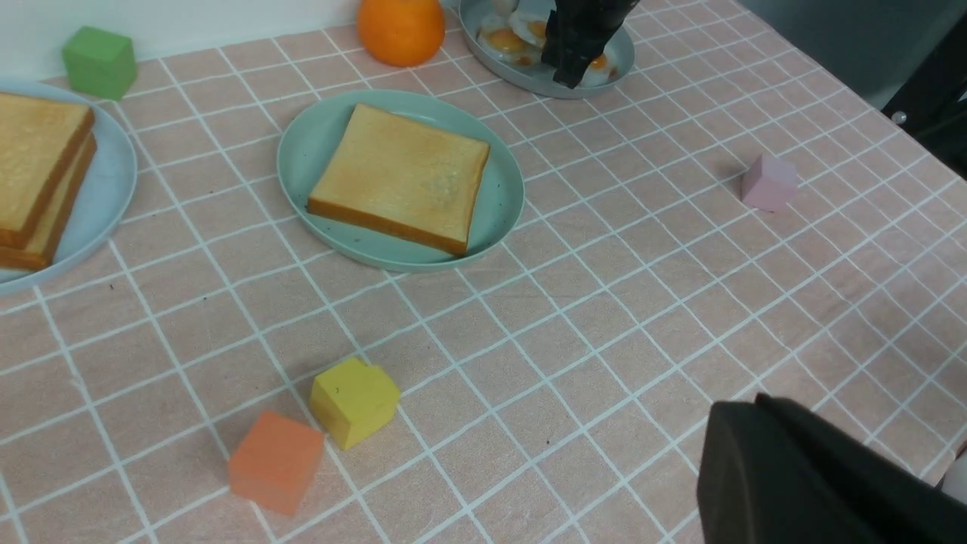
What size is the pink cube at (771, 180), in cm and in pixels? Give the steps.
Real size ≈ 5.2 cm
Endpoints: (760, 208), (780, 159)
Size in the image = √((780 − 760)² + (208 − 159)²) = 53 px
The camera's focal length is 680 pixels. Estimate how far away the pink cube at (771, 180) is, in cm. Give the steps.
Distance = focal length × real size / size in the image = 680 × 5.2 / 53 = 66.7 cm
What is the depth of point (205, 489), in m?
0.364
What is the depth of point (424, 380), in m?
0.444
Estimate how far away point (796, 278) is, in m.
0.611
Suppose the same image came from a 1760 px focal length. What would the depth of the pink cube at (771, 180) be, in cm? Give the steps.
Distance = focal length × real size / size in the image = 1760 × 5.2 / 53 = 172.7 cm
